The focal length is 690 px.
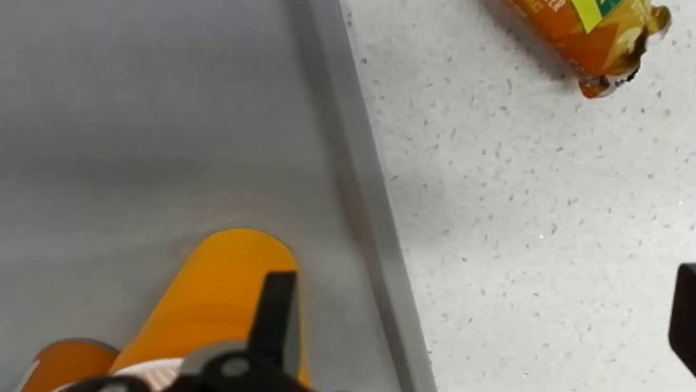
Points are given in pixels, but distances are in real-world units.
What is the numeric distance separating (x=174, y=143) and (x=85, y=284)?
95 millimetres

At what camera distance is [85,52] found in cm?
30.2

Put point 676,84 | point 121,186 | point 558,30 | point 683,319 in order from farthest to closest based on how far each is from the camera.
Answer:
1. point 121,186
2. point 676,84
3. point 558,30
4. point 683,319

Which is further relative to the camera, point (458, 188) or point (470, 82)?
point (458, 188)

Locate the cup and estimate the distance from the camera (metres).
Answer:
(216, 290), 0.277 metres

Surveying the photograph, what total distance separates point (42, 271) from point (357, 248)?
0.523 feet

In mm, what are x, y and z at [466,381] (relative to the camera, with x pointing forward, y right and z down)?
(383, 66, 103)

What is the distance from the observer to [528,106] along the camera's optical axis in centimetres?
31.2

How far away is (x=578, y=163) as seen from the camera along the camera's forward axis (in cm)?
32.4

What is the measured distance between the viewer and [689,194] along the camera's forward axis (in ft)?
1.08

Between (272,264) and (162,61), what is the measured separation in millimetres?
101

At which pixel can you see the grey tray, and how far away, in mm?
[27,90], 310 mm

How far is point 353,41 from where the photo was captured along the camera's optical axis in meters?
0.30

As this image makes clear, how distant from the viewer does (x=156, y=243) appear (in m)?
0.34

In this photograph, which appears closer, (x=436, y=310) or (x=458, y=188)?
(x=458, y=188)

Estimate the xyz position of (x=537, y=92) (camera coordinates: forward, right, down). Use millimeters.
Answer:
(309, 84, -46)

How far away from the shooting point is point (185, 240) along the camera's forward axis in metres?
0.34

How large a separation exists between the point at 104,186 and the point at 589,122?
227mm

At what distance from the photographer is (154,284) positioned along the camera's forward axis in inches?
13.94
